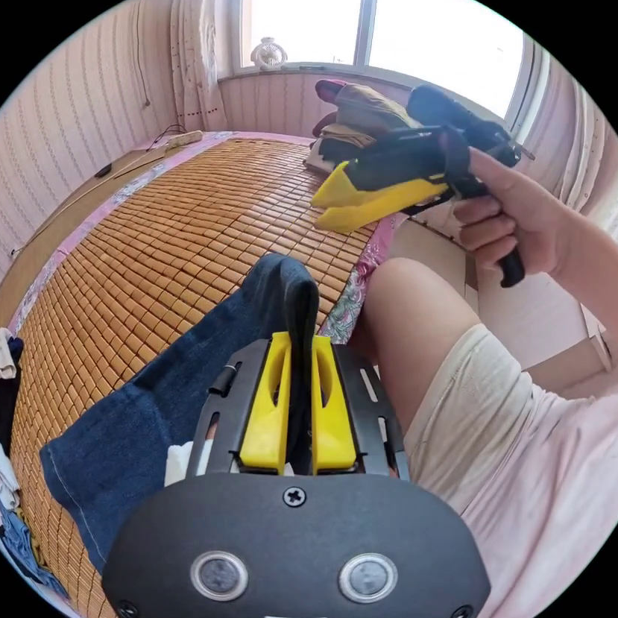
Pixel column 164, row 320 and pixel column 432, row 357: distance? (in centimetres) Roughly 45.7 centimetres
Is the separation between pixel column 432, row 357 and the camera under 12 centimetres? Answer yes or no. No
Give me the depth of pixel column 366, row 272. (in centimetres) Roughly 45.4 centimetres
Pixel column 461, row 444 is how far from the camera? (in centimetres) Roughly 16.4 centimetres
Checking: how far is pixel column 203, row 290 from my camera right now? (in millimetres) Roughly 382 millimetres
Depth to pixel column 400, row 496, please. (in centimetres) Roughly 4.0 centimetres
